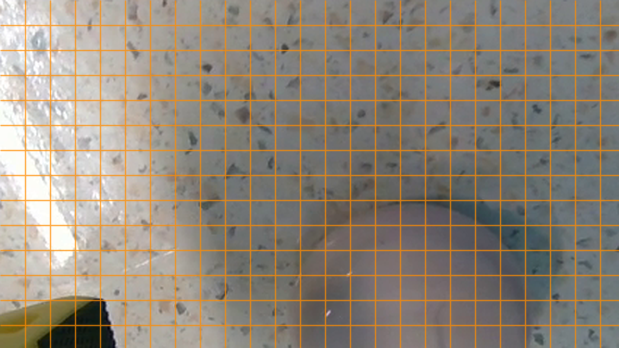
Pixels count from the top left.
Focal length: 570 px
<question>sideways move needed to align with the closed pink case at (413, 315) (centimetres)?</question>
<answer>right by 0.7 centimeters</answer>
